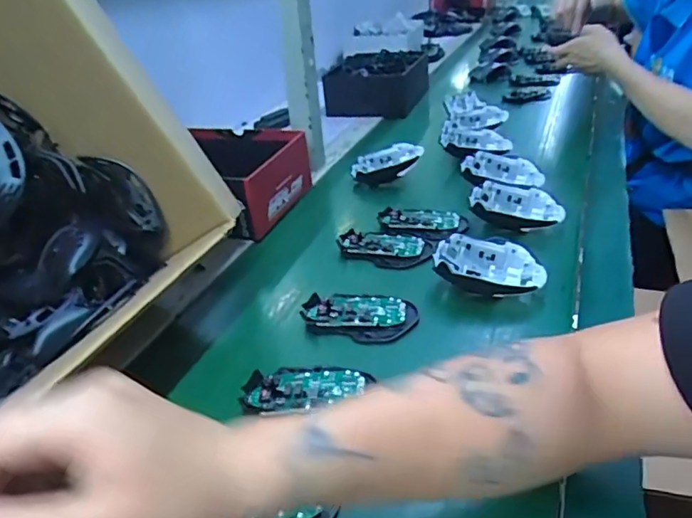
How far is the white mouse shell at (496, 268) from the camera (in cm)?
58.2
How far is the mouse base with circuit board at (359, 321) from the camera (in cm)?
55.9
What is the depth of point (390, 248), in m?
0.665
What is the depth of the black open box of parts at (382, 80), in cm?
122.8
